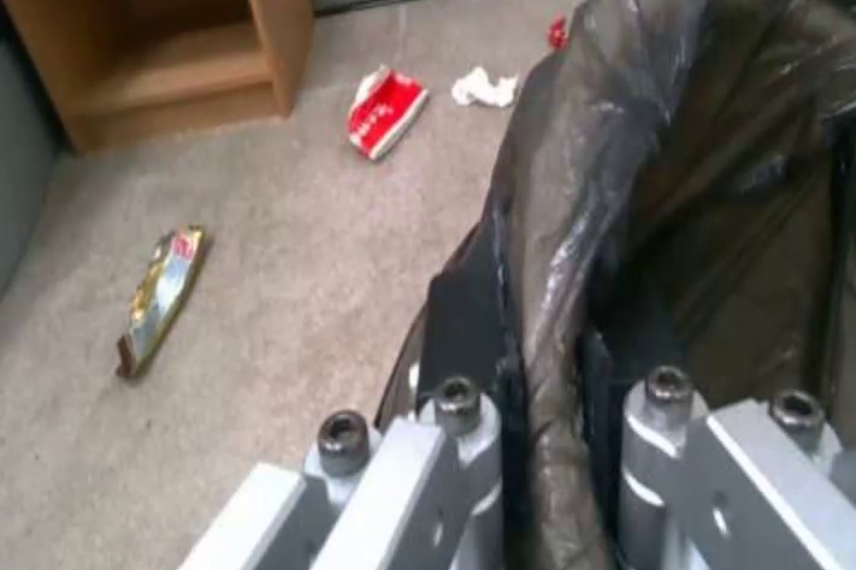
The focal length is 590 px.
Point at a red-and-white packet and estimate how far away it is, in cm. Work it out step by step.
Location: (390, 101)
Endpoints: (356, 146), (404, 76)
Size in the image = √((404 − 356)² + (146 − 76)²) = 85 px
Real size ≈ 14.4 cm
Depth = focal length × real size / size in the image = 590 × 14.4 / 85 = 100.0 cm
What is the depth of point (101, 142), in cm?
107.7
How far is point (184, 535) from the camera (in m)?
0.592
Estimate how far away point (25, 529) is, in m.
0.615
